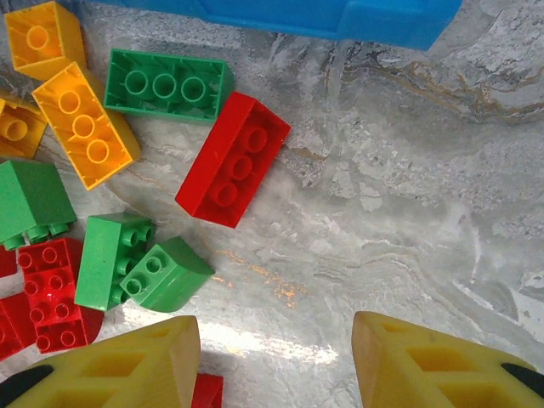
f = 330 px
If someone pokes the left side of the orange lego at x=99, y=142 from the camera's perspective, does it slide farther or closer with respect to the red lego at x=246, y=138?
Closer.
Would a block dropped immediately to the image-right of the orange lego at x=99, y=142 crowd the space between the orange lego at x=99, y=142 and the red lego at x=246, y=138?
Yes.
